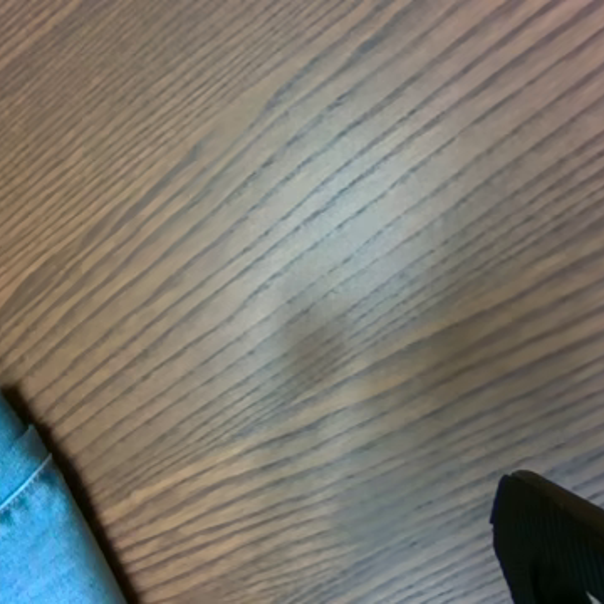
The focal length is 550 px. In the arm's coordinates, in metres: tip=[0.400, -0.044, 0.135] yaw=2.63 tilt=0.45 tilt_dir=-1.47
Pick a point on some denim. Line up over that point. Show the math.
Denim: pixel (44, 564)
Spot straight below the gripper: (329, 359)
Gap right in the picture ≈ -0.139 m
Gap up in the picture ≈ -0.109 m
Picture right, in the arm's axes = (cos(yaw), sin(yaw)) = (cos(2.63), sin(2.63)) = (-0.872, 0.490)
Picture up, in the arm's axes = (-sin(yaw), cos(yaw)) = (-0.490, -0.872)
Move = gap right × picture right + gap up × picture up = -0.139 × (-0.872, 0.490) + (-0.109) × (-0.490, -0.872) = (0.175, 0.027) m
Goal = tip + move = (0.400, -0.044) + (0.175, 0.027) = (0.575, -0.017) m
Length of the move = √(0.175² + 0.027²) = 0.177 m
Lined up to begin with (within 0.02 m)? 0.177 ≥ 0.02, so no
